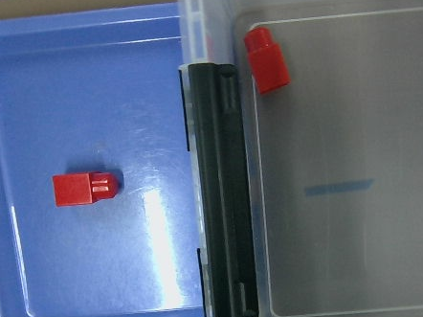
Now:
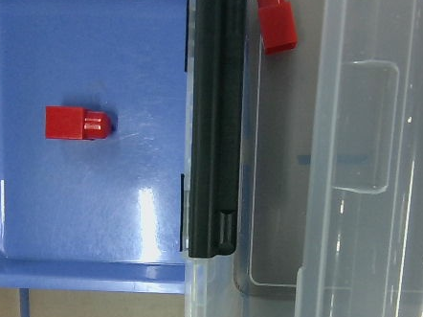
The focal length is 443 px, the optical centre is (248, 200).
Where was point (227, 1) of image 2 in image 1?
[220, 80]
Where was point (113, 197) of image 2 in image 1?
[129, 251]
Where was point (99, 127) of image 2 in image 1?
[106, 188]
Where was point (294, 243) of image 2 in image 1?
[310, 274]
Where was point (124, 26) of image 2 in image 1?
[117, 83]
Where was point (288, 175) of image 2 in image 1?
[297, 209]
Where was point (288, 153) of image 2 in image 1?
[294, 188]
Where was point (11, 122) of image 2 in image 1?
[20, 191]
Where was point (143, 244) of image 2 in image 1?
[163, 292]
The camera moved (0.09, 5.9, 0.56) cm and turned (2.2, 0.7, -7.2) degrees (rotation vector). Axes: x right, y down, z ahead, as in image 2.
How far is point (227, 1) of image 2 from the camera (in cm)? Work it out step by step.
Same point in image 1: (220, 80)
Lens distortion: small
Corrected for the turn = (220, 80) rotated by (-2.2, -0.7, 7.2) degrees = (229, 95)
Parallax in y = 95 − 1 = 94 px
Pixels from centre = 95 − 200 = -105 px
Depth = (focal length × move down − pixels from centre × move ahead) / parallax = (443 × 5.9 − (-105) × 0.56) / 94 = (2613.7 − (-58.8)) / 94 = 2672.5 / 94 = 28.4 cm
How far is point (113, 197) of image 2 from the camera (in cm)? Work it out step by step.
Same point in image 1: (129, 251)
Lens distortion: small
Corrected for the turn = (129, 251) rotated by (-2.2, -0.7, 7.2) degrees = (116, 253)
Parallax in y = 253 − 197 = 56 px
Pixels from centre = 253 − 200 = 53 px
Depth = (focal length × move down − pixels from centre × move ahead) / parallax = (443 × 5.9 − 53 × 0.56) / 56 = (2613.7 − 29.68) / 56 = 2584.02 / 56 = 46.1 cm
